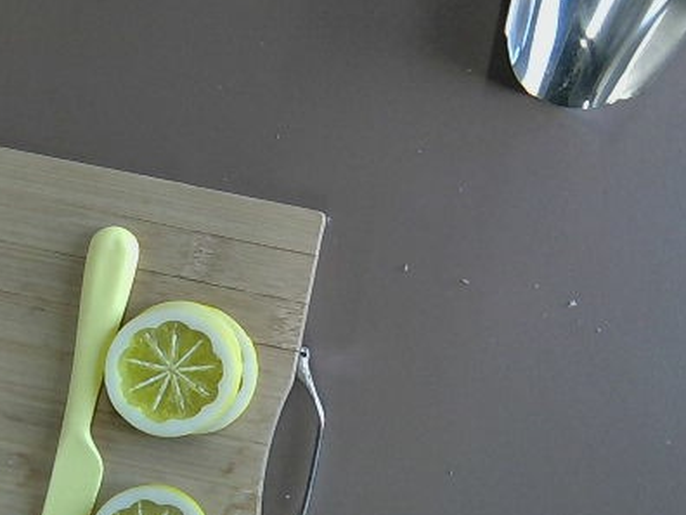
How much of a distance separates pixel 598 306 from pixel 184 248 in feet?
0.648

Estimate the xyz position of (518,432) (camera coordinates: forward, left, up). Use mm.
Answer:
(384, -84, -84)

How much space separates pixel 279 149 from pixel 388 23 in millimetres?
79

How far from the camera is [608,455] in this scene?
0.385 meters

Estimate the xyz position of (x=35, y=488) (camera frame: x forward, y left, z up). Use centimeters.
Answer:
(35.6, 14.1, -10.6)

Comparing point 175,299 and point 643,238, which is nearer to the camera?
point 175,299

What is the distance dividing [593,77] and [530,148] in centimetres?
4.1

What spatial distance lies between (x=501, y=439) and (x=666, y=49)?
193 mm

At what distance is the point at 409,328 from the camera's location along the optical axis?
1.259 ft

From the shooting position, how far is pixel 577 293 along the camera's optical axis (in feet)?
1.272

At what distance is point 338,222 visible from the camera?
38.4 centimetres

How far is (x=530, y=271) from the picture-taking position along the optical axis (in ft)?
1.271

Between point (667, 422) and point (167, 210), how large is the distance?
257 mm

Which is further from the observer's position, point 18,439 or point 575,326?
point 575,326

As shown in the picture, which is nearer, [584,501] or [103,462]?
[103,462]

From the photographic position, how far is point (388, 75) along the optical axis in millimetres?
388

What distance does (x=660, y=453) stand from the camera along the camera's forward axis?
15.19 inches

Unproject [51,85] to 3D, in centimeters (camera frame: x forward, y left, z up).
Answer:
(38.1, 13.9, 8.1)

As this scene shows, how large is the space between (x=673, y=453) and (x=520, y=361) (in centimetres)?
8.6

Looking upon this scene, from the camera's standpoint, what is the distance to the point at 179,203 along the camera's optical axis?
365 mm

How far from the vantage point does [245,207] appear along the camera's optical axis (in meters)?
0.366
